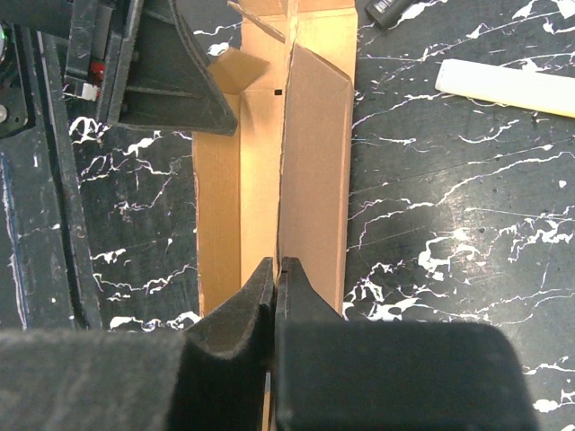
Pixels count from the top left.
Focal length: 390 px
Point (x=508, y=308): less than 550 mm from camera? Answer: Yes
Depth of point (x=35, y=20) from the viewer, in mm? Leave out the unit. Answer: 200
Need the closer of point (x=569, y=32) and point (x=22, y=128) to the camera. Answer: point (x=569, y=32)
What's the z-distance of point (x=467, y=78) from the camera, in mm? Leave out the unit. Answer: 269
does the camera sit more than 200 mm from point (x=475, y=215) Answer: Yes
